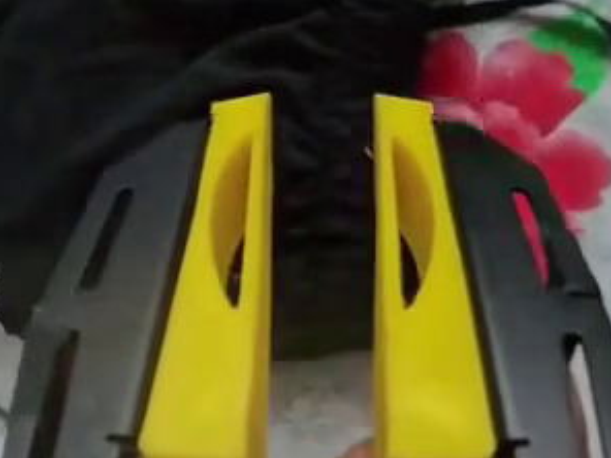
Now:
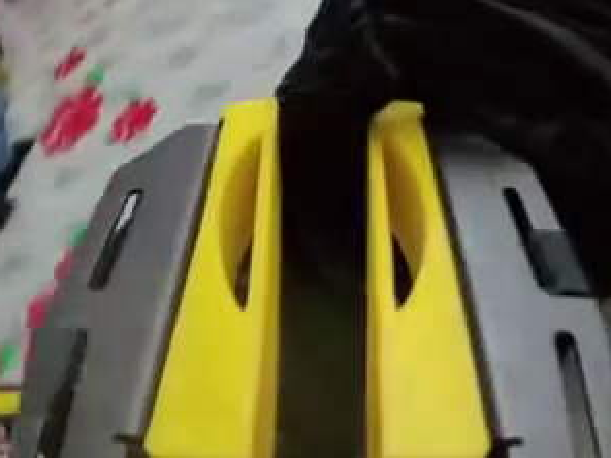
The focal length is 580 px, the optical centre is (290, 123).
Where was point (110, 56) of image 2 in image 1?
out of view
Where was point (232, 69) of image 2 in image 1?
out of view
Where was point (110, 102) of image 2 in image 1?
out of view
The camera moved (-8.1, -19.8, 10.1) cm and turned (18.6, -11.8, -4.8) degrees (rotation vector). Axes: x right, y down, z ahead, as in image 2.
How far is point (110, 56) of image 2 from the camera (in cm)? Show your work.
Same point in image 1: out of view, so can't triangulate
Estimated depth ~ 81.5 cm
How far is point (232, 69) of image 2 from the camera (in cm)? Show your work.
Same point in image 1: out of view, so can't triangulate
Estimated depth ~ 62.8 cm
